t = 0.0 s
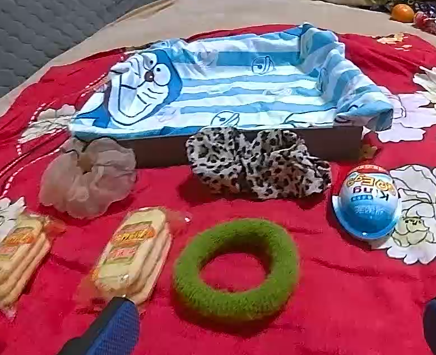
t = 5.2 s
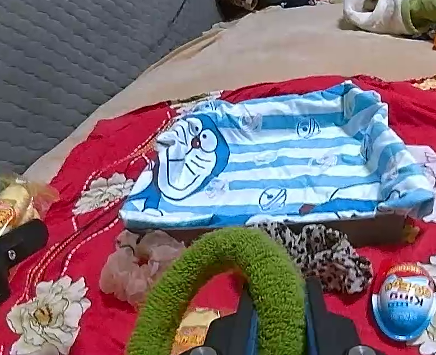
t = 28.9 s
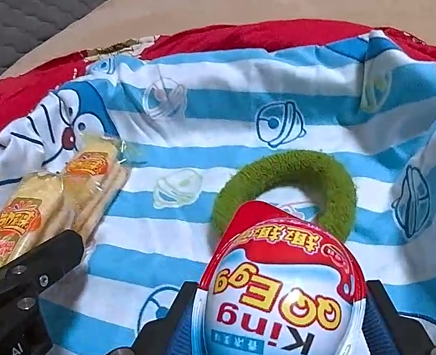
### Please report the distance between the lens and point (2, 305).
approximately 0.104 m

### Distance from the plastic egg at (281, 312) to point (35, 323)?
approximately 0.082 m

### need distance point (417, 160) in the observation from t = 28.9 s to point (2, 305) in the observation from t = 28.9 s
approximately 0.201 m

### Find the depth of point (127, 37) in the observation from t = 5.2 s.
approximately 1.140 m

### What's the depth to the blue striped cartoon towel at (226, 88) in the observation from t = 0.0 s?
approximately 0.460 m

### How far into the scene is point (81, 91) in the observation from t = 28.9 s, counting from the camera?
approximately 0.267 m

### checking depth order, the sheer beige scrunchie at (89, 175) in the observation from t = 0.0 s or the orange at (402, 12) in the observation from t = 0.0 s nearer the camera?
the sheer beige scrunchie

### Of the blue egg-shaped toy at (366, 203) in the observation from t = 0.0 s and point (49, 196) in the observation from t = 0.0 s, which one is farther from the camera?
point (49, 196) in the observation from t = 0.0 s

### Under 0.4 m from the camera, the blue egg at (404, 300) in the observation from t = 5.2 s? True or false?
true

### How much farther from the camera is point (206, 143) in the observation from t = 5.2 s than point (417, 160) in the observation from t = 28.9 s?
0.373 m

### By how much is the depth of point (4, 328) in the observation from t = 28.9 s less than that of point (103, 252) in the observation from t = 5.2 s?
0.320 m

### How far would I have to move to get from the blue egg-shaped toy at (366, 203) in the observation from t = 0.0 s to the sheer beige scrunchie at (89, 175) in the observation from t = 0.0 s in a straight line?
approximately 0.231 m

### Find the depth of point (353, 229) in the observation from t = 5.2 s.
approximately 0.305 m

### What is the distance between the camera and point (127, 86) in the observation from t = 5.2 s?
approximately 1.125 m

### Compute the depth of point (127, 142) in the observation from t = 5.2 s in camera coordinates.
approximately 0.639 m

